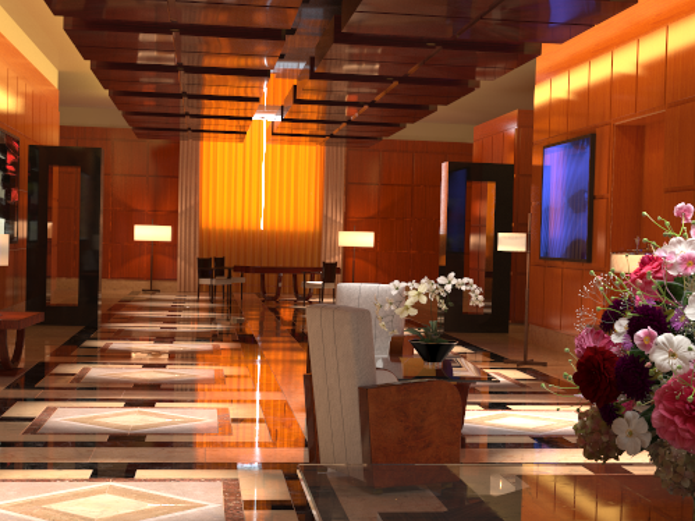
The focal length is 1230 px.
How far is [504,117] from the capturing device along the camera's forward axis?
68.6 feet

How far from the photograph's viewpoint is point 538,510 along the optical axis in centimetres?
259

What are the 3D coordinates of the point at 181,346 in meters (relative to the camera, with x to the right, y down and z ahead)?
(-1.95, 1.01, 14.65)

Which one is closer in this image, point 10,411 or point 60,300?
point 10,411

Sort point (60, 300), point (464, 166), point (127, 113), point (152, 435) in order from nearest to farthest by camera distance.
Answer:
point (152, 435) → point (464, 166) → point (127, 113) → point (60, 300)

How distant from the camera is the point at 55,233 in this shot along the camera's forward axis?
22.0 meters

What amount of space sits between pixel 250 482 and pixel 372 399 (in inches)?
36.3

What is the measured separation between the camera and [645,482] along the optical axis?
2926mm

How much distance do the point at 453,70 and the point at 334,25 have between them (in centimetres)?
210

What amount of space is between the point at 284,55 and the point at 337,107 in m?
1.49

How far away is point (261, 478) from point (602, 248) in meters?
7.58

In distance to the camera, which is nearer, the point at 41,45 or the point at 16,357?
the point at 16,357

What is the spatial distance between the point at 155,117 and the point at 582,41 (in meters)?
8.96

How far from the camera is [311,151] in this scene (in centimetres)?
2920

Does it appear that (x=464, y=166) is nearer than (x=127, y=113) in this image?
Yes

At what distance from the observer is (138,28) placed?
12288 mm

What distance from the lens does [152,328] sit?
17.4m

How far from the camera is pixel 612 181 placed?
13.3 m

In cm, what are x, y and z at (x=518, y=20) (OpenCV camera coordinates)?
(151, -211, 1084)

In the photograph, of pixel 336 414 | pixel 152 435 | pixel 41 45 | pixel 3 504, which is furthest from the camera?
pixel 41 45

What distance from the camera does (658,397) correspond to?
7.11ft

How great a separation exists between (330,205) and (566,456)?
71.7 feet

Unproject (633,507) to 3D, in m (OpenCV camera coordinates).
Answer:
(0.62, 0.54, 2.64)
